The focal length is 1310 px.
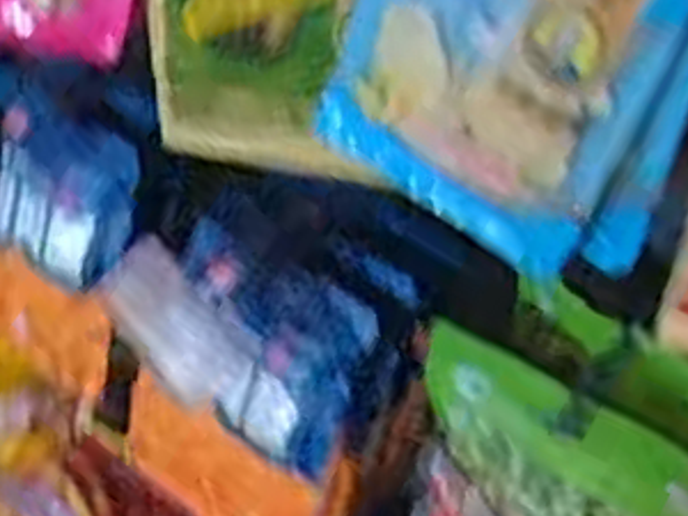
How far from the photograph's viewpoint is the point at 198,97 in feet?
2.263

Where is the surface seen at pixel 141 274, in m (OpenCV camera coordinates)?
(-0.126, 0.010, 0.811)

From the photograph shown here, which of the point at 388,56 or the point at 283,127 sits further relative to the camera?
the point at 283,127

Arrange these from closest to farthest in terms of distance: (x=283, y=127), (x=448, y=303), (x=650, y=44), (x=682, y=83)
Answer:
(x=650, y=44) → (x=682, y=83) → (x=283, y=127) → (x=448, y=303)

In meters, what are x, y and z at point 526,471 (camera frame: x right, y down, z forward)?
(0.098, 0.116, 0.729)

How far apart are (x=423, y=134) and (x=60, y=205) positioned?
0.307 meters

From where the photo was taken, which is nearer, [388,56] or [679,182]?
[388,56]

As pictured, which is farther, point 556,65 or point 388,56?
point 388,56

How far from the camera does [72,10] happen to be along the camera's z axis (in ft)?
2.263

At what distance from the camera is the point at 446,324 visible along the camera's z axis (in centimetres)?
73.7

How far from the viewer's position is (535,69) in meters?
0.571

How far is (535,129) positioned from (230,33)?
0.567 ft

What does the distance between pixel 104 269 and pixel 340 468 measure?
0.652 feet

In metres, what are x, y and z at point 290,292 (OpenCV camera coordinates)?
(-0.030, 0.019, 0.737)

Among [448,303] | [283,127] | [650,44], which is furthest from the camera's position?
[448,303]

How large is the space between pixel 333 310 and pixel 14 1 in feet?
0.796

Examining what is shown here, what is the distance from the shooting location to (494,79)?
0.588 meters

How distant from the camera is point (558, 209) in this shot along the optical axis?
1.975ft

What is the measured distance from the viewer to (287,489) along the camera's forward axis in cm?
76.3

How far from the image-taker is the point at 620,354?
0.734 metres

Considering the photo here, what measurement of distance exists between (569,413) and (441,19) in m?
0.219

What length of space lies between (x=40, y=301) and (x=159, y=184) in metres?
0.136

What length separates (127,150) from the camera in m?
0.810
